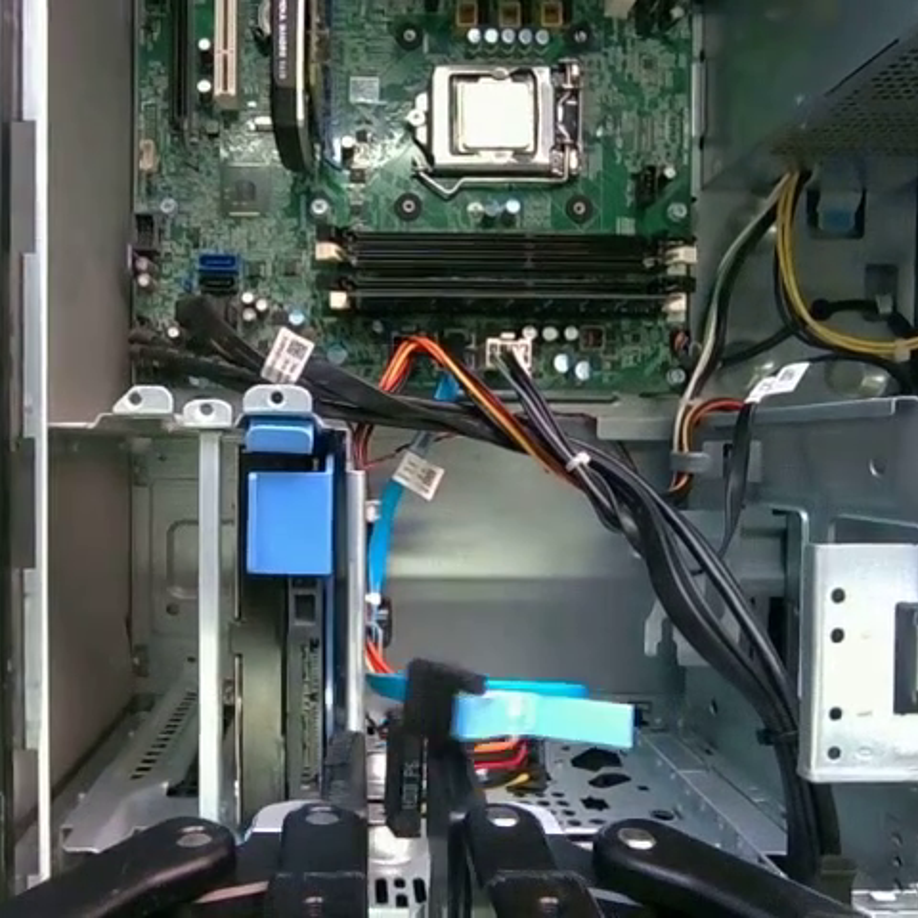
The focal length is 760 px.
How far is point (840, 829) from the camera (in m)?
0.216
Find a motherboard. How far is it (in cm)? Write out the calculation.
Pixel: (366, 173)
Edges: (136, 198), (693, 198)
Apparent size = 693 − 136 = 557 px
Real size ≈ 24.4 cm
Depth = focal length × real size / apparent size = 760 × 24.4 / 557 = 33.3 cm
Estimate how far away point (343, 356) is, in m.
0.323
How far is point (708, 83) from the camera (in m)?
0.335
